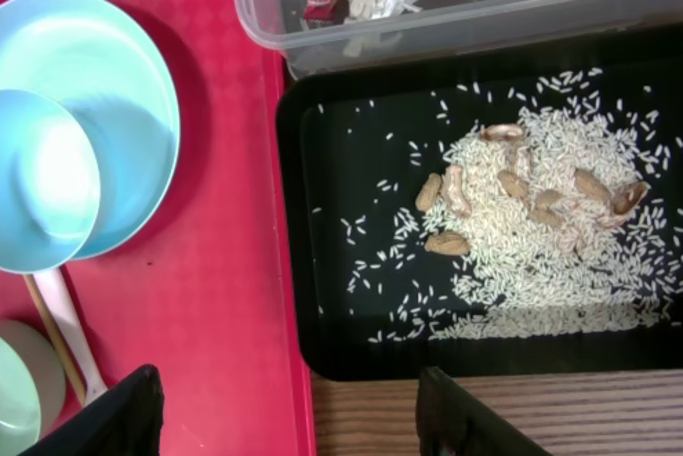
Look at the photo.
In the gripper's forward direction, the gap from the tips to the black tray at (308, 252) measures 20 centimeters.
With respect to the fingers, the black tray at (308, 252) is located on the right.
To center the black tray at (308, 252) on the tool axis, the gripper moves 1 centimeter right and 7 centimeters down.
